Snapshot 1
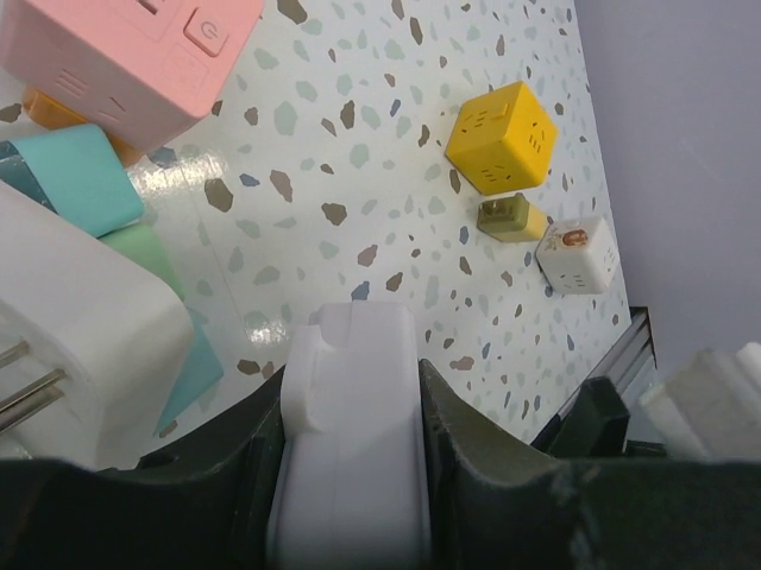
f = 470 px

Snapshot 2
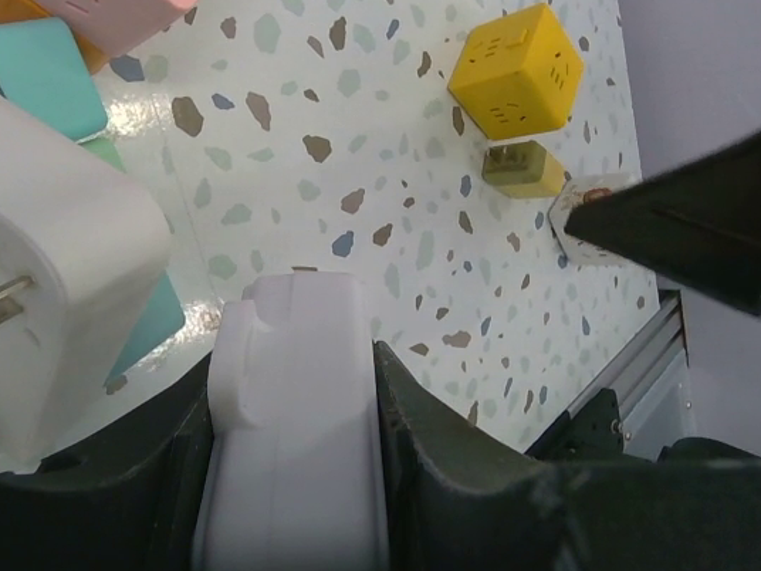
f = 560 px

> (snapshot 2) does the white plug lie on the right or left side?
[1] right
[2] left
[2] left
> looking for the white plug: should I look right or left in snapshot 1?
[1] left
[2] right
[1] left
